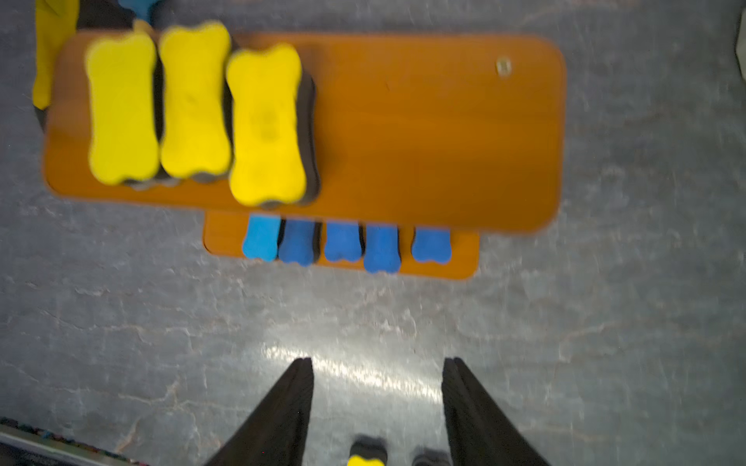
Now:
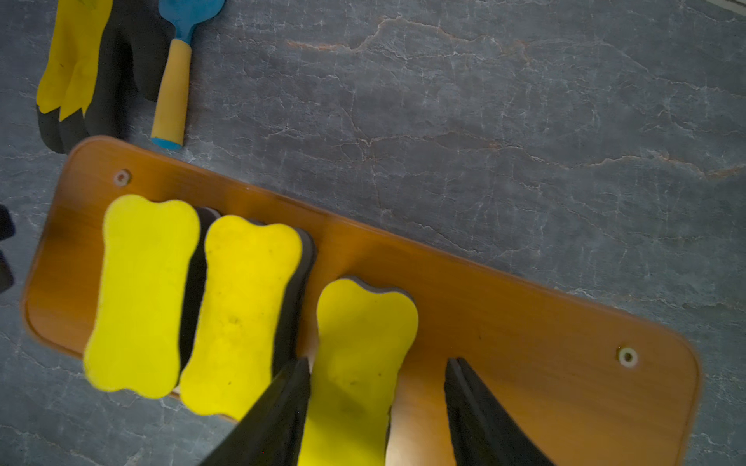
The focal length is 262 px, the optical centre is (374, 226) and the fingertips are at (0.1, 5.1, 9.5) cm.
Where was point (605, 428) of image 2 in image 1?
[496, 125]
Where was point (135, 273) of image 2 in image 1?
[115, 93]
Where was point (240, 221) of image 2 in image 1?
[181, 31]
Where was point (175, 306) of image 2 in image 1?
[147, 107]
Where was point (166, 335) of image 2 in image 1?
[144, 128]
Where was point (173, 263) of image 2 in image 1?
[140, 78]
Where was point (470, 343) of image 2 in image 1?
[381, 94]
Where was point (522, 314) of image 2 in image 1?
[415, 61]
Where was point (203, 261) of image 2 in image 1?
[161, 69]
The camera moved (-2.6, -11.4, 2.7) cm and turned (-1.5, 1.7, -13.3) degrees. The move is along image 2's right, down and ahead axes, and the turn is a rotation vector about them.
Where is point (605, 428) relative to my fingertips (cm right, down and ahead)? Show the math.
In image 1: (496, 125)
Lens distortion: small
Without the rotation = (496, 125) rotated by (1.5, -1.7, 13.3) degrees = (508, 148)
Disparity in y = 148 − 428 = -280 px
Pixels from centre = 148 − 226 = -78 px
Depth = (focal length × move down − pixels from centre × move ahead) ÷ disparity = (262 × (-11.4) − (-78) × 2.7) ÷ (-280) = (-2986.8 − (-210.6)) ÷ (-280) = -2776.2 ÷ (-280) = 9.9 cm
Right of the camera ≈ 8.8 cm
Down from the camera ≈ 7.2 cm
From the fingertips = (right, down, depth) − fingertips = (8.8, 7.2, 9.9) − (0.1, 5.1, 9.5) = (8.7, 2.1, 0.4) cm
Between the fingers? no
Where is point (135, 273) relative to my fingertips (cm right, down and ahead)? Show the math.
In image 1: (115, 93)
Lens distortion: small
Without the rotation = (115, 93) rotated by (1.5, -1.7, 13.3) degrees = (135, 20)
Disparity in y = 20 − 273 = -253 px
Pixels from centre = 20 − 226 = -206 px
Depth = (focal length × move down − pixels from centre × move ahead) ÷ disparity = (262 × (-11.4) − (-206) × 2.7) ÷ (-253) = (-2986.8 − (-556.2)) ÷ (-253) = -2430.6 ÷ (-253) = 9.6 cm
Right of the camera = (x − centre x) × depth ÷ focal length = (135 − 374) × 9.6 ÷ 262 = -8.8 cm
Down from the camera = (y − centre y) × depth ÷ focal length = (273 − 226) × 9.6 ÷ 262 = 1.7 cm
From the fingertips = (right, down, depth) − fingertips = (-8.8, 1.7, 9.6) − (0.1, 5.1, 9.5) = (-8.9, -3.4, 0.1) cm
Between the fingers? no
